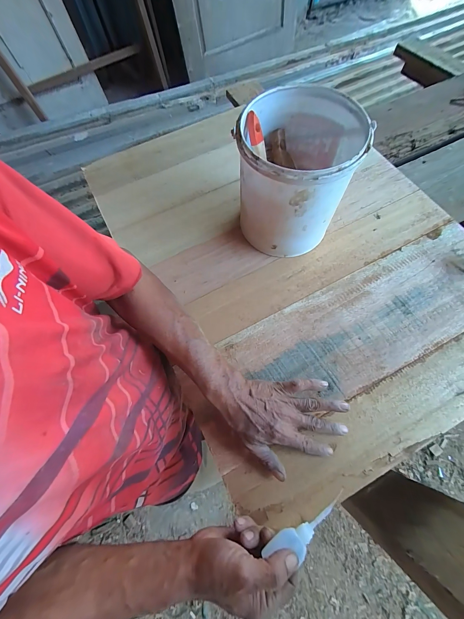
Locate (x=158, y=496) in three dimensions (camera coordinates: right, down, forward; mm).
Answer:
(-133, 338, 456)

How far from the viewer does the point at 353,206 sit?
0.53m

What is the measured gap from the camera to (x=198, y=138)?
612mm

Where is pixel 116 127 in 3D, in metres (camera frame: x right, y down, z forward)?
(-0.601, -0.942, 1.305)

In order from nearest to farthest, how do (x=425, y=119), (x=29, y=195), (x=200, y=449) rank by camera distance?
1. (x=29, y=195)
2. (x=200, y=449)
3. (x=425, y=119)

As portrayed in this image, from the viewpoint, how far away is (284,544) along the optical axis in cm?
29.0

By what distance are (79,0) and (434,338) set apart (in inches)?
107.16

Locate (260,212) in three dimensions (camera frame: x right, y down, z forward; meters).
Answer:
(0.045, -0.155, 0.404)

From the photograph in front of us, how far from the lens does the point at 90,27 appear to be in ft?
5.65

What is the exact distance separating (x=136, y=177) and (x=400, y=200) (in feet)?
1.90

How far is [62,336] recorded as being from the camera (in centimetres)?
20.8

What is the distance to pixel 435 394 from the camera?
39.1 centimetres

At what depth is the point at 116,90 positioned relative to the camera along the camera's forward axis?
1966 millimetres

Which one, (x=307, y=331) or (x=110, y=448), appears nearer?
(x=110, y=448)

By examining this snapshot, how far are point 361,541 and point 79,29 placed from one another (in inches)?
127.79

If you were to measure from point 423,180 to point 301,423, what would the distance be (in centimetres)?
61.6

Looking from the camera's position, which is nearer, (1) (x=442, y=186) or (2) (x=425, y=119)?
(1) (x=442, y=186)

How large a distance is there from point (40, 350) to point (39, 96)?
2.56 meters

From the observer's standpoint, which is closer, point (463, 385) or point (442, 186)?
point (463, 385)

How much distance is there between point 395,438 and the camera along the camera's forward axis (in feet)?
1.22

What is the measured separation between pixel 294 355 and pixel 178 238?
0.32 metres

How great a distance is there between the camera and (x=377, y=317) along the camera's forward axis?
439mm

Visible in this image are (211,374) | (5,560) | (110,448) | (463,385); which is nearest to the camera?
(5,560)
